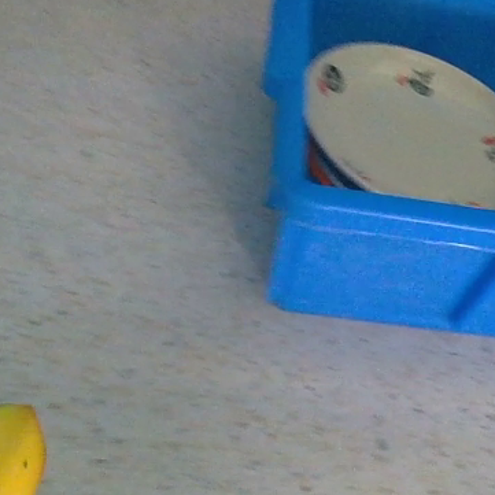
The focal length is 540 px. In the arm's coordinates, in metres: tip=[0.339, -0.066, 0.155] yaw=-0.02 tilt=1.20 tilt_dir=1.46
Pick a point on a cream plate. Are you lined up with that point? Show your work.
Cream plate: at (403, 122)
Spot straight below the gripper: below the image
Offset right in the image ≈ 0.087 m
Offset up in the image ≈ 0.252 m
Image right, in the arm's axes = (cos(yaw), sin(yaw)) = (cos(-0.02), sin(-0.02)) = (1.000, -0.020)
Image up, in the arm's axes = (-sin(yaw), cos(yaw)) = (0.020, 1.000)
Move = offset right × image right + offset up × image up = 0.087 × (1.000, -0.020) + 0.252 × (0.020, 1.000) = (0.092, 0.250) m
Goal = tip + move = (0.339, -0.066) + (0.092, 0.250) = (0.431, 0.184) m
Distance to move = √(0.092² + 0.250²) = 0.266 m
Lined up (within 0.02 m)? 0.266 ≥ 0.02, so no
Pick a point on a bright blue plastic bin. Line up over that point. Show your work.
Bright blue plastic bin: at (358, 255)
Spot straight below the gripper: below the image
Offset right in the image ≈ 0.040 m
Offset up in the image ≈ 0.110 m
Image right, in the arm's axes = (cos(yaw), sin(yaw)) = (cos(-0.02), sin(-0.02)) = (1.000, -0.020)
Image up, in the arm's axes = (-sin(yaw), cos(yaw)) = (0.020, 1.000)
Move = offset right × image right + offset up × image up = 0.040 × (1.000, -0.020) + 0.110 × (0.020, 1.000) = (0.042, 0.109) m
Goal = tip + move = (0.339, -0.066) + (0.042, 0.109) = (0.381, 0.043) m
Distance to move = √(0.042² + 0.109²) = 0.117 m
Lined up already (within 0.02 m)? 0.117 ≥ 0.02, so no
